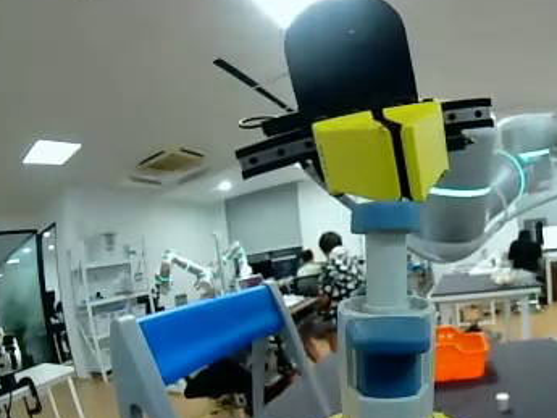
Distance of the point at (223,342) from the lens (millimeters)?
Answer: about 372 millimeters
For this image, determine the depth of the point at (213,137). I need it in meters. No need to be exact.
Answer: about 3.96 meters
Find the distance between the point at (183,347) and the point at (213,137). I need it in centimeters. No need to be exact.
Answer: about 383 centimeters
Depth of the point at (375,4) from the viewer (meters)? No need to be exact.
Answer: about 0.16 meters
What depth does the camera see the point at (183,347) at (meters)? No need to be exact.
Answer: about 0.32 meters
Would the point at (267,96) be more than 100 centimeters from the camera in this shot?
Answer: yep
